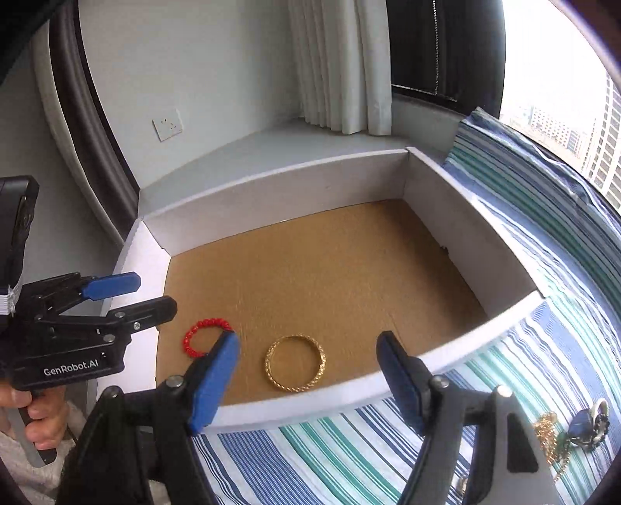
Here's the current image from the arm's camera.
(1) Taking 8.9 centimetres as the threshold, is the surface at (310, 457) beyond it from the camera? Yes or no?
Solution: yes
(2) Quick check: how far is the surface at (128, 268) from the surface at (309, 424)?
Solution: Estimated: 30.1 centimetres.
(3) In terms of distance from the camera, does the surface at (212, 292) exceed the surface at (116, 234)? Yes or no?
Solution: no
